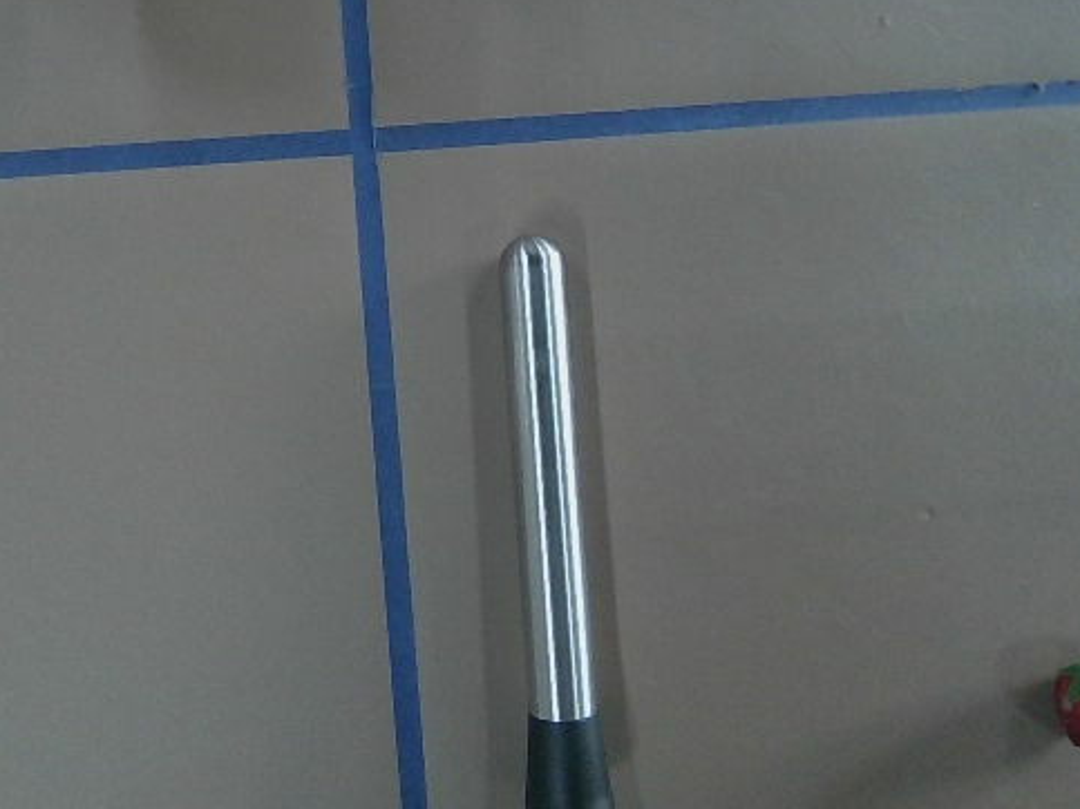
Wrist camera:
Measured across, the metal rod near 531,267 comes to 0.8 inches.
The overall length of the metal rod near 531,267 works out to 6.8 inches.
